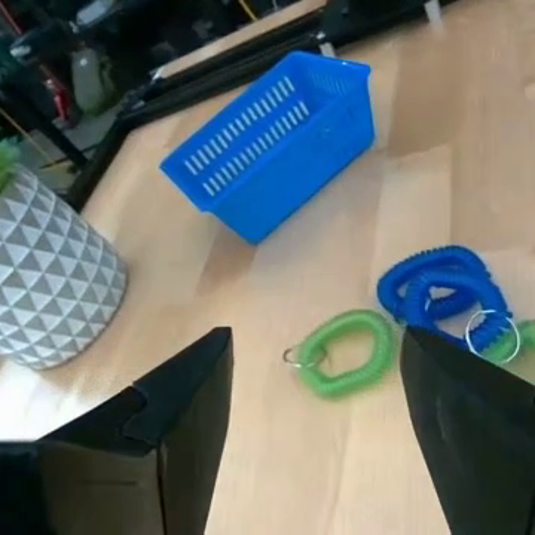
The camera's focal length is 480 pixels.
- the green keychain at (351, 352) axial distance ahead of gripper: 5.5 inches.
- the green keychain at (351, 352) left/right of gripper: Right.
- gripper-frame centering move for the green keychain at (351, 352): Right by 1.4 inches; down by 3.0 inches.
